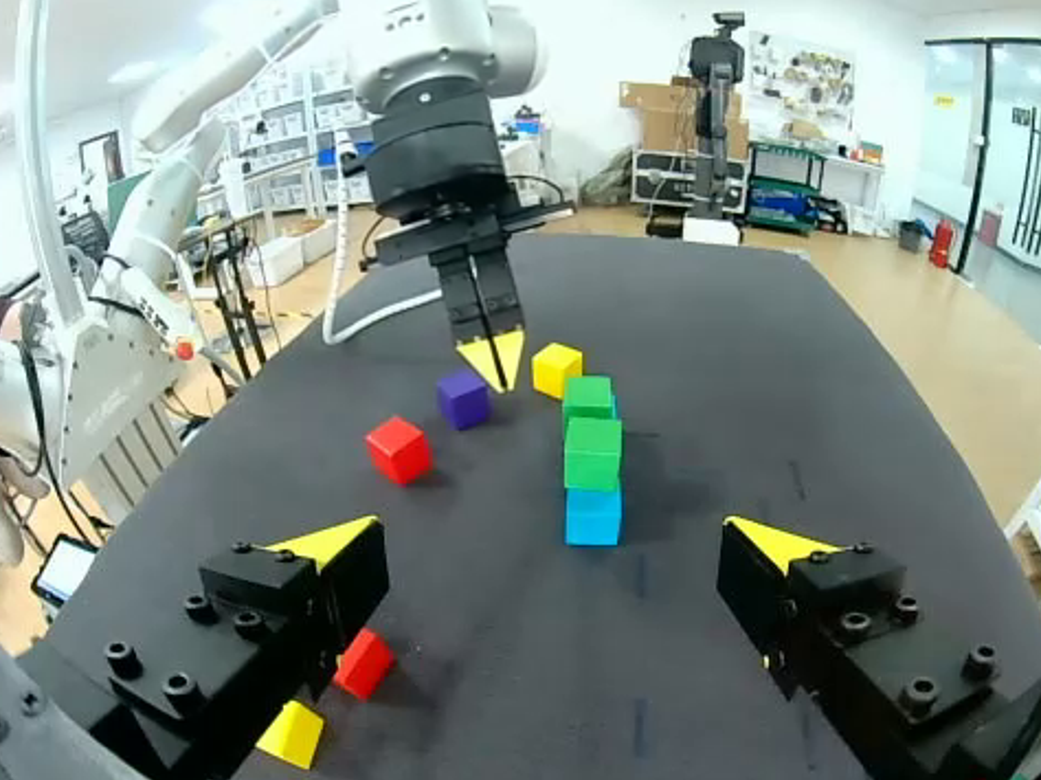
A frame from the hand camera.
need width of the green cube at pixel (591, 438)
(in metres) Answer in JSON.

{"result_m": 0.029}

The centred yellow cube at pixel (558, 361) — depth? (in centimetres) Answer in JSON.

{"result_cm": 37.5}

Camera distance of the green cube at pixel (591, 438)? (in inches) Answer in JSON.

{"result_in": 9.8}

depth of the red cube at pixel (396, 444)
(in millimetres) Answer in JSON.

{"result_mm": 284}

